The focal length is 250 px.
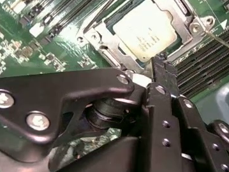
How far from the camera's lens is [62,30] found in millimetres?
212

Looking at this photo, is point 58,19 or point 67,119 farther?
point 58,19

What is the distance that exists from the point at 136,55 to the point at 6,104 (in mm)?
152

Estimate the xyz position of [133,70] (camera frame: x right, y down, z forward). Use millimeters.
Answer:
(16, -14, 221)

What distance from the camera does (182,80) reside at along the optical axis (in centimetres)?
23.1

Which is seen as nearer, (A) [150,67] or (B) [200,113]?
(A) [150,67]

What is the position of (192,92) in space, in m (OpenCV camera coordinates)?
(0.075, 0.006, 0.237)

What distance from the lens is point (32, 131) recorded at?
0.070 m

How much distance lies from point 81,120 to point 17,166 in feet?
0.142

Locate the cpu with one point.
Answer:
(145, 30)

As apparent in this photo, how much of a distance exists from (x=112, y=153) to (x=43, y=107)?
2.6 cm

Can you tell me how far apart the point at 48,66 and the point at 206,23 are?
5.60 inches

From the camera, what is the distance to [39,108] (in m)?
0.078

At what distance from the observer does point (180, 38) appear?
0.679 ft

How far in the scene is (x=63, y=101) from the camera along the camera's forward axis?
0.285 feet

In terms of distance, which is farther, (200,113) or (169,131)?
(200,113)

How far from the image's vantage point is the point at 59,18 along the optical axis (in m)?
0.206

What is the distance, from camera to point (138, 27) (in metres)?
0.202
